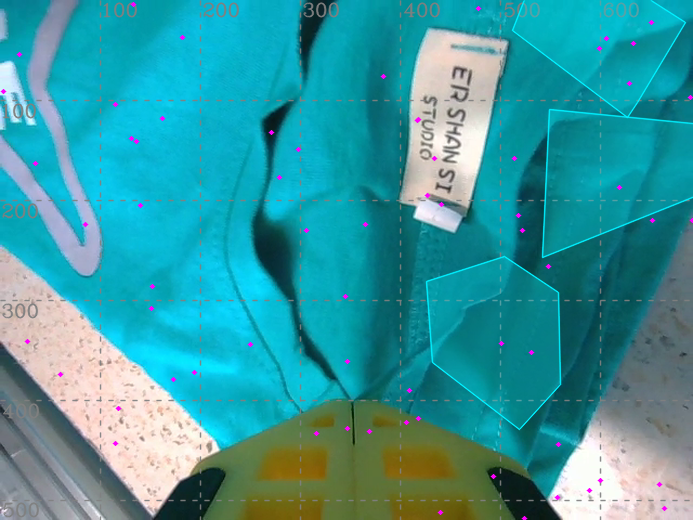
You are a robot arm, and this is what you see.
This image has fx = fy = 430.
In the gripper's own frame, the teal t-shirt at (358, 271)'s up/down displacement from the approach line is 2.4 cm up.
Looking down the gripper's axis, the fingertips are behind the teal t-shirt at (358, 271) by 2.5 cm.
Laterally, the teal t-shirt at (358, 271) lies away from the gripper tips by 0.1 cm right.
